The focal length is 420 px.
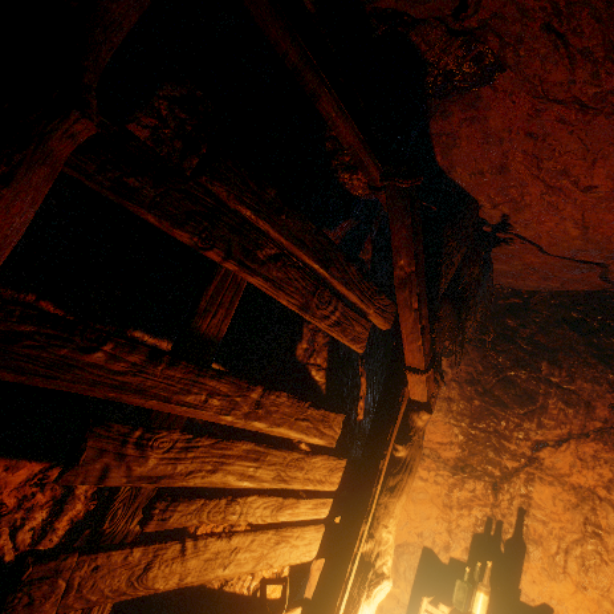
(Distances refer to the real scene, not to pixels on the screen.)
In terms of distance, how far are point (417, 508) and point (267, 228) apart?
409 cm

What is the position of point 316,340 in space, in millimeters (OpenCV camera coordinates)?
(87, 254, 3314)

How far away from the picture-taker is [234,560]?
2441mm

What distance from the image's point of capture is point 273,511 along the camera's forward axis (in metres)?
2.66

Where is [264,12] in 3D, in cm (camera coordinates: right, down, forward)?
(-18, -129, 185)

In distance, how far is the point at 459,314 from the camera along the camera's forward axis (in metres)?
3.90

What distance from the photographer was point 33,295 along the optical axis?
196cm

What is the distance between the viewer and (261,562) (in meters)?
2.64

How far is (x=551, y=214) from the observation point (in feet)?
11.2

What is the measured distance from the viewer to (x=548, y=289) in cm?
488

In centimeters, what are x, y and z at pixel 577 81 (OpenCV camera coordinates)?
(150, -125, 218)

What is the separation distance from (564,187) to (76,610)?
379cm

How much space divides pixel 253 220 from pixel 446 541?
4395 mm

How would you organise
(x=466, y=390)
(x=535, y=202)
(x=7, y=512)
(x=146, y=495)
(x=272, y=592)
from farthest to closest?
1. (x=466, y=390)
2. (x=535, y=202)
3. (x=272, y=592)
4. (x=7, y=512)
5. (x=146, y=495)

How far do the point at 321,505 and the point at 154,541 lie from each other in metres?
1.37

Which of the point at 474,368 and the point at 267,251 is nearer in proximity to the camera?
the point at 267,251

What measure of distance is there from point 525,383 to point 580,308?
1.08 m

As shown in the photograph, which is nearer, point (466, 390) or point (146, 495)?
point (146, 495)

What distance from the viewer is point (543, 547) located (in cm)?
419

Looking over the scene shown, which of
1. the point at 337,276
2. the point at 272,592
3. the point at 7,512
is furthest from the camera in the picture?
the point at 272,592

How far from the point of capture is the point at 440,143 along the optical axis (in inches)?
128

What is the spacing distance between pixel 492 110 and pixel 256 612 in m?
3.74

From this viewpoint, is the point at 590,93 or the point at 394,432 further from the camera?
the point at 394,432
